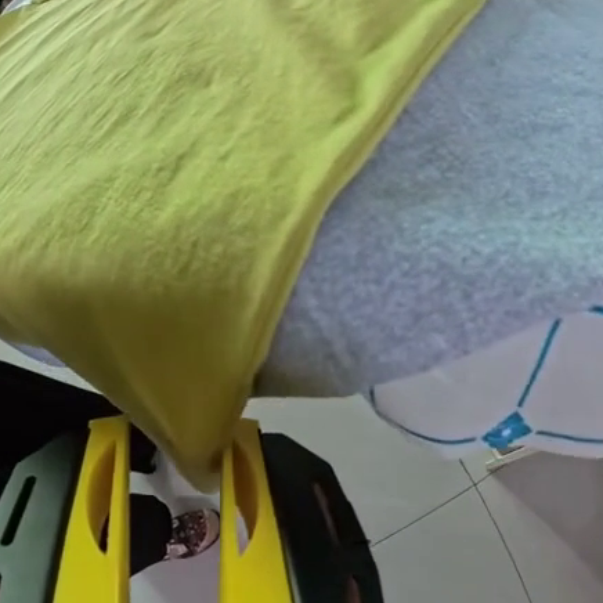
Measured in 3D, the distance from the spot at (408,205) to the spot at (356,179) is 17 millimetres.
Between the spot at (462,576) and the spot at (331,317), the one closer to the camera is the spot at (331,317).
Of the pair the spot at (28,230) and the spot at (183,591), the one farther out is the spot at (183,591).
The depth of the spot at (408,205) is 115 millimetres.
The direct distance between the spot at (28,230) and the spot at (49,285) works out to 40 millimetres.
